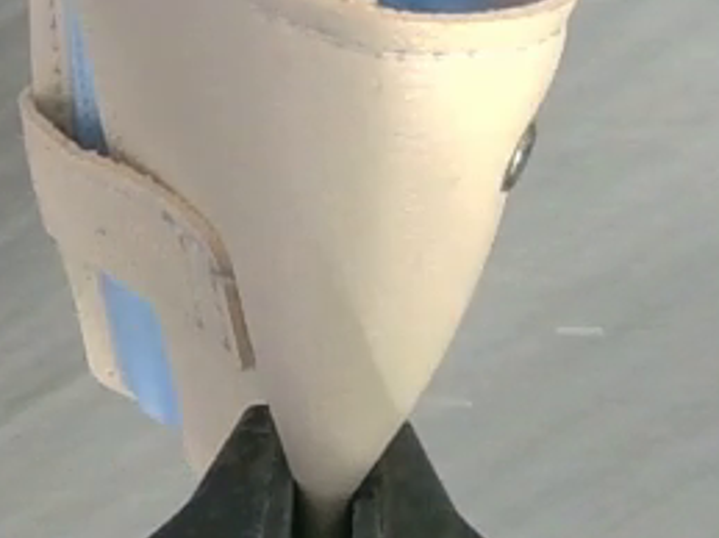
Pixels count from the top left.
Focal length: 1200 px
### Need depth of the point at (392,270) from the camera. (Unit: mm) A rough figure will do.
118 millimeters.

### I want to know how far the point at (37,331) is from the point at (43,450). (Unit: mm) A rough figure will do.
28 millimeters.

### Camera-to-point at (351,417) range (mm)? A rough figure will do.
126 millimeters.

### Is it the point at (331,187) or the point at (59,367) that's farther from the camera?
The point at (59,367).

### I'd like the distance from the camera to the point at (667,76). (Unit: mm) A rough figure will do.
268 millimeters.

